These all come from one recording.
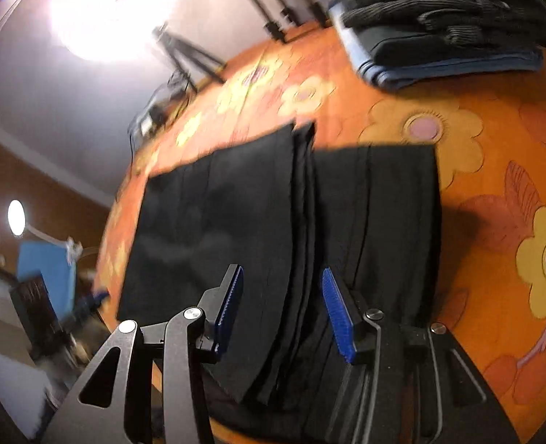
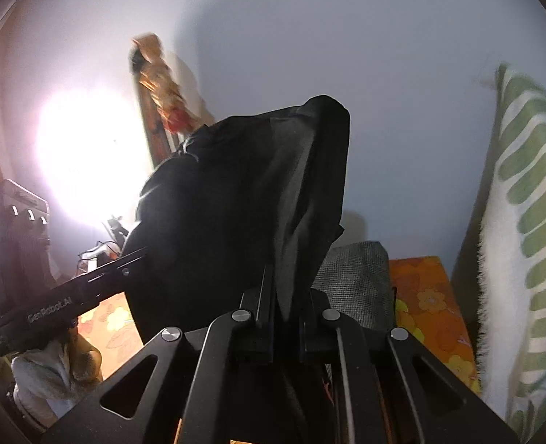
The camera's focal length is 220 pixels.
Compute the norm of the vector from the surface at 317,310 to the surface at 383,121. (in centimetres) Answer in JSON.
{"result_cm": 31.3}
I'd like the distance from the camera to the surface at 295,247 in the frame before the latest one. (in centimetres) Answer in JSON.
{"result_cm": 13.2}
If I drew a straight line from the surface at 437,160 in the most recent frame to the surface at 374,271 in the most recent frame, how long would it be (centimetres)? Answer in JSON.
{"result_cm": 21.9}
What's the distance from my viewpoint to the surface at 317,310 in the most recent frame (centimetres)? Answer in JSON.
{"result_cm": 8.1}
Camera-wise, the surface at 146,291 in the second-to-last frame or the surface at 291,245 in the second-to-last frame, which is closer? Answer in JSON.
{"result": "surface at 291,245 in the second-to-last frame"}
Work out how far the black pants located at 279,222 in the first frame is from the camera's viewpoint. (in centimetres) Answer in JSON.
{"result_cm": 14.2}
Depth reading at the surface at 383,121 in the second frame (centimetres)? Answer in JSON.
{"result_cm": 28.6}
